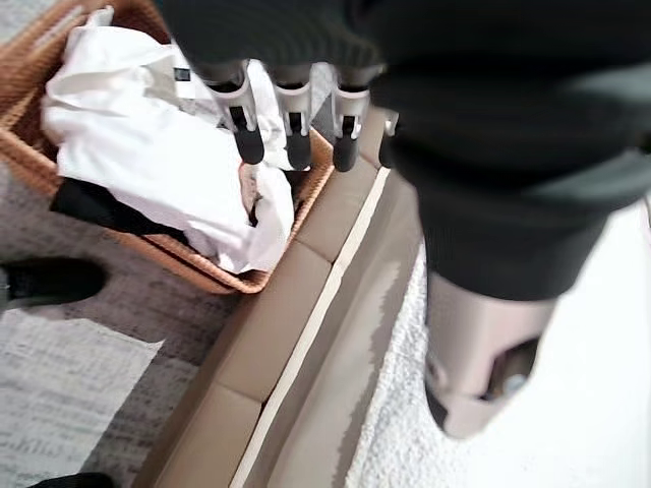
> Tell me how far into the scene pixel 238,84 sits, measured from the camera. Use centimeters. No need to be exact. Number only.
13
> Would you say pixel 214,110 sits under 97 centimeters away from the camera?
yes
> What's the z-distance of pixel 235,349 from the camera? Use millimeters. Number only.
463
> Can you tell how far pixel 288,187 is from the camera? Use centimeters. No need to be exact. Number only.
49
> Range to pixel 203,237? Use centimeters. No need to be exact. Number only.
40
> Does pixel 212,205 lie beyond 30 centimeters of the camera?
yes
